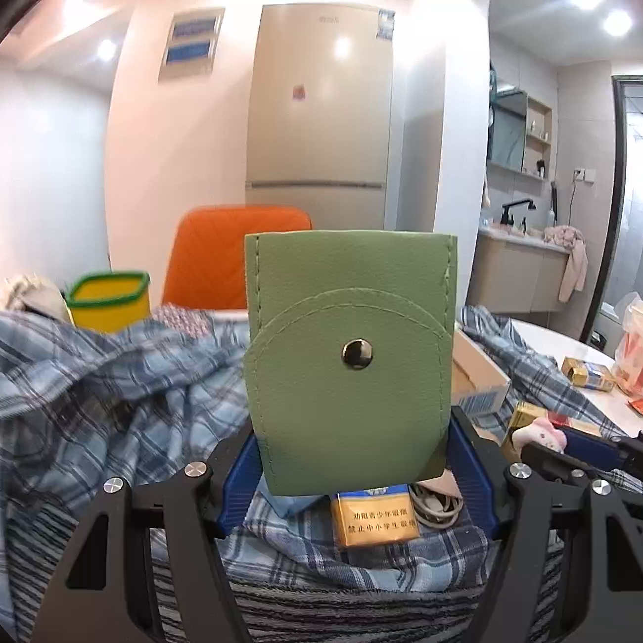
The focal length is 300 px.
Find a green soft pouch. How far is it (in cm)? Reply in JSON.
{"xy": [338, 423], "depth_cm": 9.7}
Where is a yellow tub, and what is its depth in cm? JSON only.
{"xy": [104, 302], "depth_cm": 31.1}
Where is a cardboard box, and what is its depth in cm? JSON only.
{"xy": [481, 398], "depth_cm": 28.5}
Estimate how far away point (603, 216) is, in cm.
136.5
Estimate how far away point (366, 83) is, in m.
0.853
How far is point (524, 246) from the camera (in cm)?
136.1
